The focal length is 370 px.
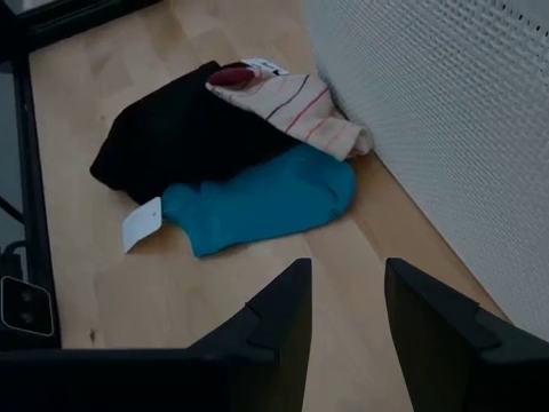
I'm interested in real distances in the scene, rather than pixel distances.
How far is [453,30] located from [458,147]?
0.070 metres

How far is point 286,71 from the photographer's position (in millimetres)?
426

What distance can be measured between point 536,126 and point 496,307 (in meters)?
0.159

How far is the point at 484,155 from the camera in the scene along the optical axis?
18.9 centimetres

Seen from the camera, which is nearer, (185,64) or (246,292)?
(246,292)

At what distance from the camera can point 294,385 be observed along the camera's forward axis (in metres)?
0.073

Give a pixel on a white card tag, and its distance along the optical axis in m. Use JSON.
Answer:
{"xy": [141, 222], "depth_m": 0.341}

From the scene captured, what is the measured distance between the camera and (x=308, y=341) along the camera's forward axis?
9.0cm

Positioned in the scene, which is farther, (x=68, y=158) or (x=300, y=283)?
(x=68, y=158)

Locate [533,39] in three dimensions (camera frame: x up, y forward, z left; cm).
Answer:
(6.1, 12.7, -9.5)

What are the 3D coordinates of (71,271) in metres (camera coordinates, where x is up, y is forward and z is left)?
(-0.058, 0.343, 0.178)

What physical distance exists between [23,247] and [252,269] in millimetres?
222

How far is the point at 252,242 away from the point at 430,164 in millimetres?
156

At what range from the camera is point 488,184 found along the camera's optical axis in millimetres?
198

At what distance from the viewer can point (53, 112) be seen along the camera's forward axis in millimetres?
473

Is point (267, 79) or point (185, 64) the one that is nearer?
point (267, 79)

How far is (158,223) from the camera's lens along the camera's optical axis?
0.329 meters

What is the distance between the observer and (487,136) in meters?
0.179

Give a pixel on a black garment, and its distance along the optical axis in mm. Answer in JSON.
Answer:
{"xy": [173, 133], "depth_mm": 339}
